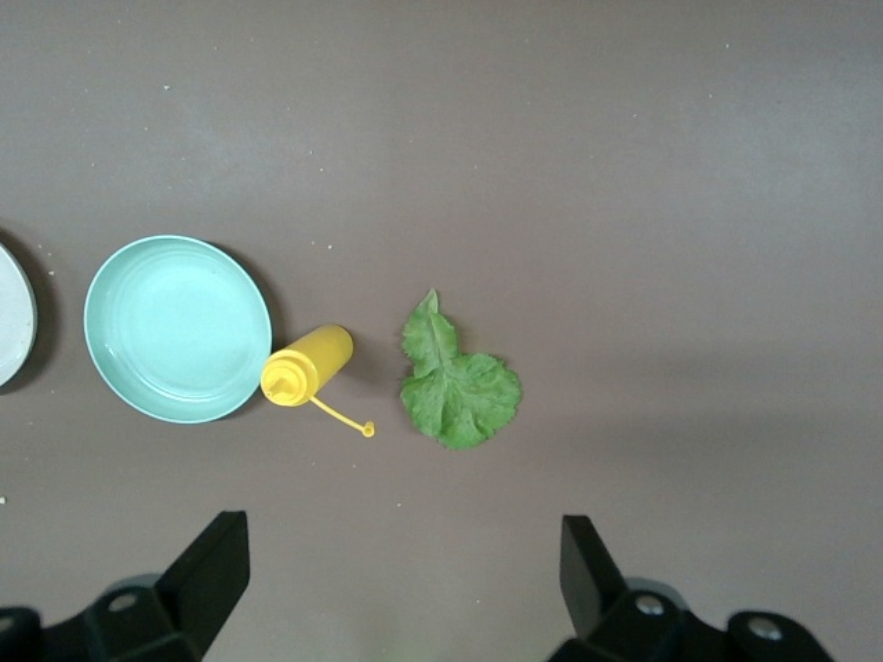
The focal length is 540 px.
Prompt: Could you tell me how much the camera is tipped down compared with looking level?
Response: about 79°

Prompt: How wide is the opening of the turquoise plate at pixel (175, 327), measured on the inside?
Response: about 18.6 cm

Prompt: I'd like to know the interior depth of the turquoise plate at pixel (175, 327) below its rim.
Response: about 1.9 cm

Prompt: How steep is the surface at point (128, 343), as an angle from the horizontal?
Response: about 13°

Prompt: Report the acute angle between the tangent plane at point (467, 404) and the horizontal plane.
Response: about 5°

